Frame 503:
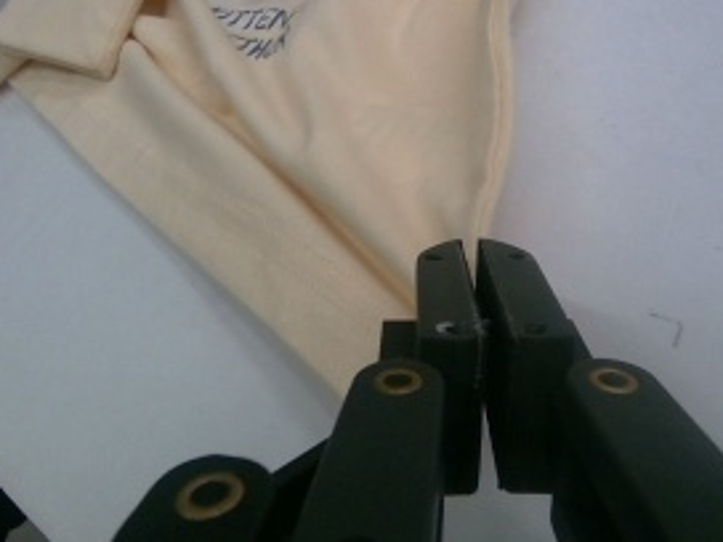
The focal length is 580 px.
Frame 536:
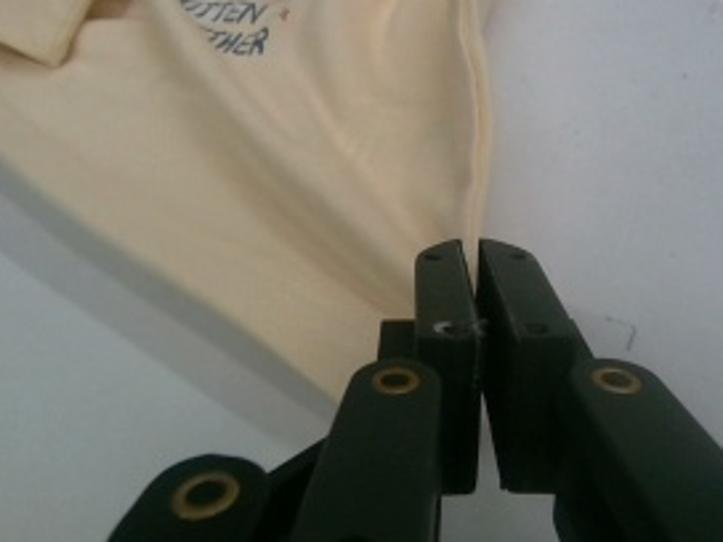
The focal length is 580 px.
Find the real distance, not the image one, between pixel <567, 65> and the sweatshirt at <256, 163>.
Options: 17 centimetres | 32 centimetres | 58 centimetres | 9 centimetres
9 centimetres
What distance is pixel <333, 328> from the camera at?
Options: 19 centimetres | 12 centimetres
12 centimetres
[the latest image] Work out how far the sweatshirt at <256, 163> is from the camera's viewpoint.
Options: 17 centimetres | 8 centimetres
17 centimetres
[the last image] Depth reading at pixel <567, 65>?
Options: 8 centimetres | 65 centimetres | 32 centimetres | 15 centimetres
15 centimetres
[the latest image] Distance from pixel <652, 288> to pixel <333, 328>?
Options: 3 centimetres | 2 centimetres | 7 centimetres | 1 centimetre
7 centimetres
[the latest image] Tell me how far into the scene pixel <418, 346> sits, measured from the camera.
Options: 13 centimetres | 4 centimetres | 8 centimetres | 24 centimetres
8 centimetres
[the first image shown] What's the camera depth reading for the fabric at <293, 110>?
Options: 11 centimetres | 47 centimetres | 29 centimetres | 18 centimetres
18 centimetres
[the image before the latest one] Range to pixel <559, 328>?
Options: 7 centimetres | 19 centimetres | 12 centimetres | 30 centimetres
7 centimetres
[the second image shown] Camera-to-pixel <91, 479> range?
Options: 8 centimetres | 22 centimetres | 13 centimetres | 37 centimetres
13 centimetres
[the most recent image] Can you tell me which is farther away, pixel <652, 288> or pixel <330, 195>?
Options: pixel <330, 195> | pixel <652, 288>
pixel <330, 195>
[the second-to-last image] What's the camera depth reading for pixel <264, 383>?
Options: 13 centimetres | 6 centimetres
13 centimetres
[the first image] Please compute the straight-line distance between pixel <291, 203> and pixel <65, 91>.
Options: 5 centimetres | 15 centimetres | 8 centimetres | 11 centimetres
15 centimetres
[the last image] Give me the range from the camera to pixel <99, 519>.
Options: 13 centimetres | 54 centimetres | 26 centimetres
13 centimetres
